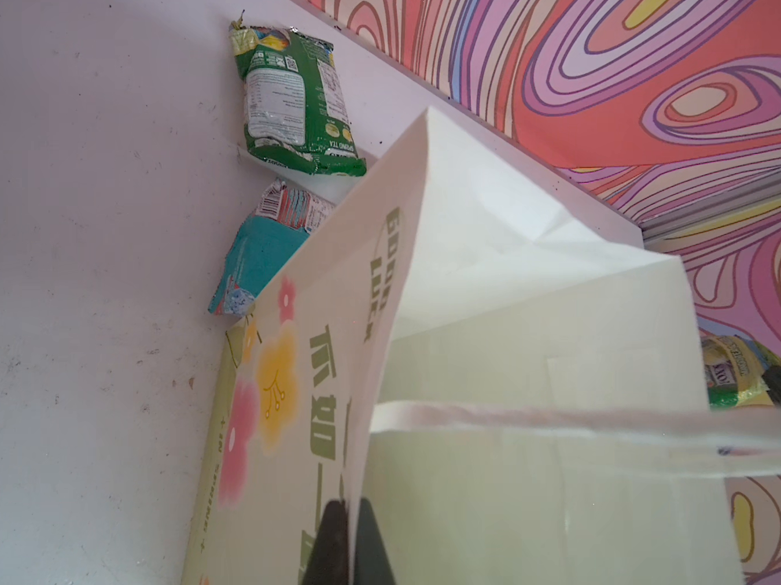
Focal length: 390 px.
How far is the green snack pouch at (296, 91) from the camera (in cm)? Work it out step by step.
Physical size ≈ 13.5 cm
Edges: (287, 30), (309, 173)
Size in pixels = √((309 - 287)² + (173 - 30)²) = 145 px
Distance = focal length × physical size / size in pixels = 390 × 13.5 / 145 = 36.3 cm
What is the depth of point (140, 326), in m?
0.287
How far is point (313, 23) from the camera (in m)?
0.450
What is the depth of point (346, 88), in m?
0.452
